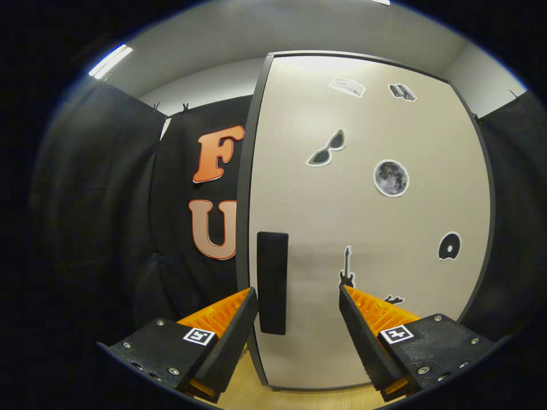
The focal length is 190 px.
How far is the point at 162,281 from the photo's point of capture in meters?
0.800

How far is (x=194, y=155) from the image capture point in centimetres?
83.3

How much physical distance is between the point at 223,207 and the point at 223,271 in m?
0.334

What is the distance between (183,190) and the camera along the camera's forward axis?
84.6 centimetres

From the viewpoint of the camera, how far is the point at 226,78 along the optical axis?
36.65 inches

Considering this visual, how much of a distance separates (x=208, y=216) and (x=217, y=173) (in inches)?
8.66

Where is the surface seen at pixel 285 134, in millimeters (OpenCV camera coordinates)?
(11, -92, 199)

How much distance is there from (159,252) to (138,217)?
240 millimetres

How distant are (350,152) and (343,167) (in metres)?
0.022

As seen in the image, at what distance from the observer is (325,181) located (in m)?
0.184

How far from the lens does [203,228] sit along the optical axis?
32.21 inches

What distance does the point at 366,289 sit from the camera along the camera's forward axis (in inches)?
6.33

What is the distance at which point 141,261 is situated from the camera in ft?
2.399

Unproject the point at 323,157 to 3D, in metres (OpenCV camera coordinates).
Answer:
(0.051, -0.058, 0.187)

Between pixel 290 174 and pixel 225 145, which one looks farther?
pixel 225 145

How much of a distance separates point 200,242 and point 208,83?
1.179 metres

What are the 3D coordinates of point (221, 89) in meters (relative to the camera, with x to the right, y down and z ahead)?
(-0.346, -0.814, 0.907)

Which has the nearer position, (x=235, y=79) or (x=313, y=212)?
(x=313, y=212)

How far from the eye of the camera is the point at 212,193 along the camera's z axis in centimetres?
80.3

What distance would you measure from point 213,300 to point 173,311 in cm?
28.6
